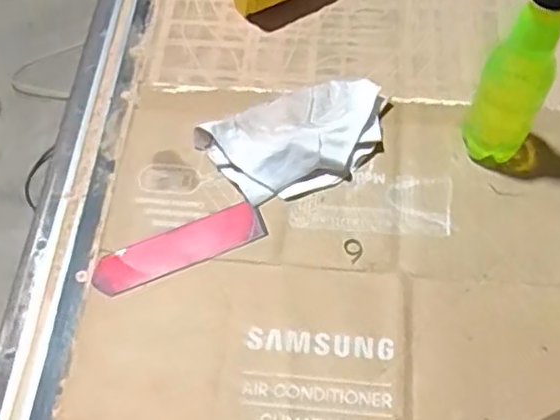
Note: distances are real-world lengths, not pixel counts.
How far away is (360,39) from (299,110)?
0.436 feet

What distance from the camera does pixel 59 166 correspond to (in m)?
0.72

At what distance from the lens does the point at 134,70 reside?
66.6 centimetres

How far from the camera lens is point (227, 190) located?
58.4cm

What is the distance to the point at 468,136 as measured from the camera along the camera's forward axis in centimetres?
59.2

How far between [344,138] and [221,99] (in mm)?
134

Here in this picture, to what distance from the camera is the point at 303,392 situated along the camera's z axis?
50.6 centimetres

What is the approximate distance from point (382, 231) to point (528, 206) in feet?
0.44

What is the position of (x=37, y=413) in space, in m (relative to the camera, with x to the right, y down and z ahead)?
(-0.203, 0.170, 0.535)

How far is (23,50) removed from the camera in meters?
1.54

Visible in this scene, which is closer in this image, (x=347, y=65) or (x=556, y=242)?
(x=556, y=242)

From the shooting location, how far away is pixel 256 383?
1.671 ft

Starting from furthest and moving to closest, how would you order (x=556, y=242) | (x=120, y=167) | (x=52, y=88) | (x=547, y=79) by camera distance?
(x=52, y=88)
(x=120, y=167)
(x=556, y=242)
(x=547, y=79)

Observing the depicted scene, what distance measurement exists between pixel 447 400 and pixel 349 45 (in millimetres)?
363

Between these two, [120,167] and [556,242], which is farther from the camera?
[120,167]

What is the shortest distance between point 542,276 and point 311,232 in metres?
0.20

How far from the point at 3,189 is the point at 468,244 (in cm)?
112.6

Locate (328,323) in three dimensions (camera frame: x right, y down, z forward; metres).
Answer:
(0.040, 0.094, 0.527)

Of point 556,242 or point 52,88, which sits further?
point 52,88

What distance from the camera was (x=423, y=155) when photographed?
23.34 inches

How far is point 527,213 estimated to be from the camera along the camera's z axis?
0.56 m

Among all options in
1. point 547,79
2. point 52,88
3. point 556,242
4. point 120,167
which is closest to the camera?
point 547,79

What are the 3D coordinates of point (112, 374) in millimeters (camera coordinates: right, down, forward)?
(-137, 134, 521)
